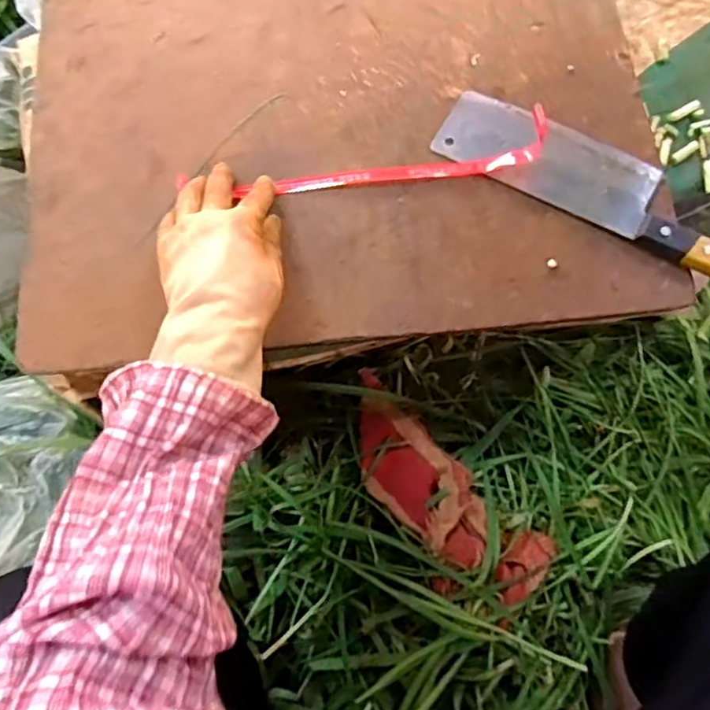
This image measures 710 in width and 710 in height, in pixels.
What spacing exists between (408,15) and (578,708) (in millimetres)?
652

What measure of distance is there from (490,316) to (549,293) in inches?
1.89

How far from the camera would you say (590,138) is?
482 millimetres

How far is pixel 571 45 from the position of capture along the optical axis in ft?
1.66

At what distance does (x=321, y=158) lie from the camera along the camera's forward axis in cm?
48.7

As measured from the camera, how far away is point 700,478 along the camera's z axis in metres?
0.74

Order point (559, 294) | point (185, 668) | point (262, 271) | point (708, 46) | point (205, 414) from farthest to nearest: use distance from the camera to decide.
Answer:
point (708, 46)
point (559, 294)
point (262, 271)
point (205, 414)
point (185, 668)

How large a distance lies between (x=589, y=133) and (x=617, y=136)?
0.073ft

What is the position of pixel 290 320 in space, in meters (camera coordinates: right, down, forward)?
(-0.050, -0.027, 0.462)

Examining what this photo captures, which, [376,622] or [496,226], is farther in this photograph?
[376,622]

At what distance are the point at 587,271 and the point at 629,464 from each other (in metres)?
0.33

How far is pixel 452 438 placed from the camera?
61.8cm

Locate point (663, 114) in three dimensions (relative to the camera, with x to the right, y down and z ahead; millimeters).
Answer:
(261, -204, 502)

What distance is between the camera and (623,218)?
470 mm

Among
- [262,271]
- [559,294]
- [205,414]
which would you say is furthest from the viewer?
[559,294]

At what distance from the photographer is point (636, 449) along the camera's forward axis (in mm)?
697

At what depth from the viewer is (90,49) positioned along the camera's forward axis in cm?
52.5

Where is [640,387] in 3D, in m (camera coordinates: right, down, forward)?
(0.334, 0.036, 0.721)

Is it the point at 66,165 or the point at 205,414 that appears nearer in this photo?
the point at 205,414

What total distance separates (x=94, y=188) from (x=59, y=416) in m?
0.20

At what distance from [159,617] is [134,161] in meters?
0.37

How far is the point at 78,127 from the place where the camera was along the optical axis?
0.50 metres
